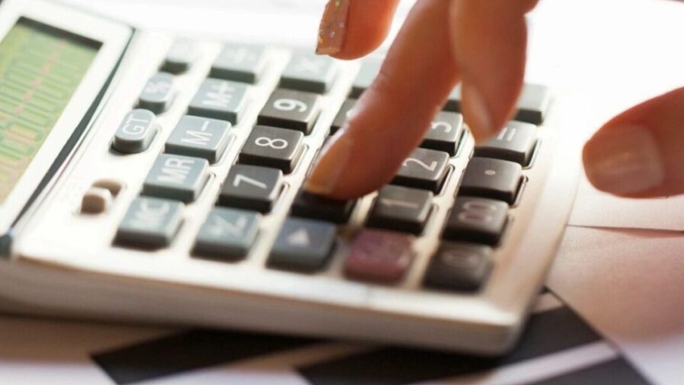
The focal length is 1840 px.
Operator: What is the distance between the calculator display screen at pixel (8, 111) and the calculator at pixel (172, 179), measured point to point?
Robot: Roughly 3.7 centimetres
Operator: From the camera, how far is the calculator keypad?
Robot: Roughly 33.7 centimetres
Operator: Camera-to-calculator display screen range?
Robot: Roughly 34.4 centimetres
